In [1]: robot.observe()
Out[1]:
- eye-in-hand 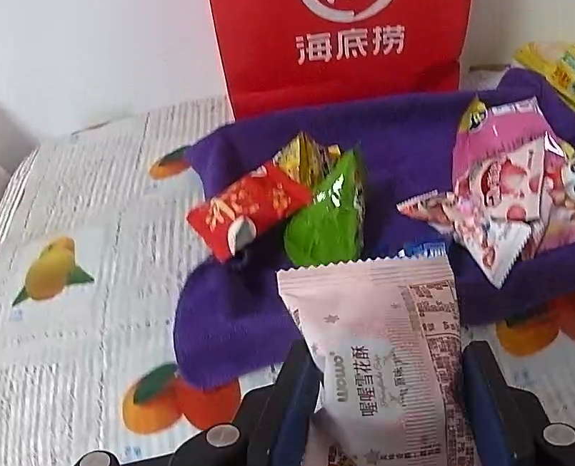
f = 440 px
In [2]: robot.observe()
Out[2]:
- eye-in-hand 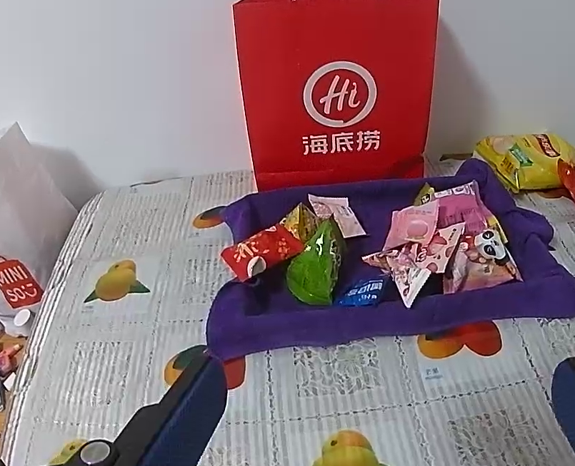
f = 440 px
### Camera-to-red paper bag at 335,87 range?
The red paper bag at 335,87 sits about 18.9 in away.

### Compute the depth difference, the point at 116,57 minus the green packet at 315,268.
by 5.2 in

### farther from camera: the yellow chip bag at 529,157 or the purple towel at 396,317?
the yellow chip bag

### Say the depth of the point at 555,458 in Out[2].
It's about 10.7 in away.

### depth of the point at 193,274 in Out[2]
Approximately 19.8 in.

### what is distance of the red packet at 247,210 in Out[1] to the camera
10.9 in from the camera.

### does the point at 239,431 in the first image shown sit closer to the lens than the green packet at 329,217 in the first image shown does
yep

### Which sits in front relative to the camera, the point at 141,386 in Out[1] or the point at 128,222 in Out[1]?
The point at 141,386 in Out[1] is nearer.

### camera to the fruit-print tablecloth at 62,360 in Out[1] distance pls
The depth is 11.2 in.

